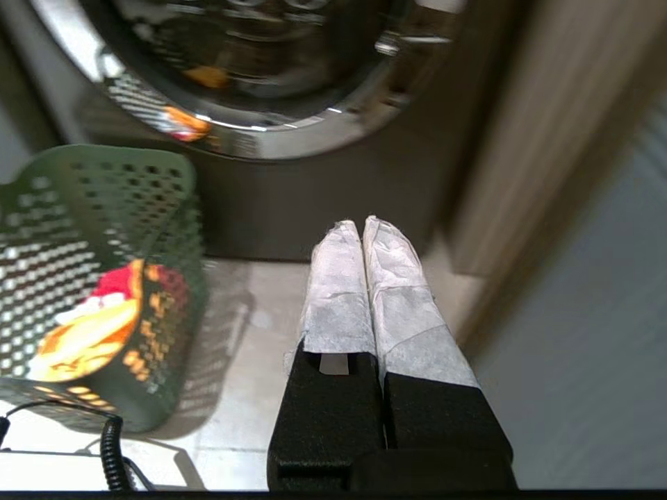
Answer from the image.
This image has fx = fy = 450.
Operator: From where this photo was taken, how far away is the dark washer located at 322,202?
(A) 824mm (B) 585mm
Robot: A
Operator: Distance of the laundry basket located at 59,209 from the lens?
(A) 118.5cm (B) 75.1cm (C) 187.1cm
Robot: B
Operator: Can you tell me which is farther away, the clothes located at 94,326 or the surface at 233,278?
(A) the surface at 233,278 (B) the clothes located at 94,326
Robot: A
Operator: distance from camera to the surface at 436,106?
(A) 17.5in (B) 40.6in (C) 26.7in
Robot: C
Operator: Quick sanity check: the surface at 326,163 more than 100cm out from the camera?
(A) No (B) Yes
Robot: A
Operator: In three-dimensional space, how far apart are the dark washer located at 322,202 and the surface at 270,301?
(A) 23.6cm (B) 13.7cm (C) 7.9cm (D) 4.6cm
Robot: A
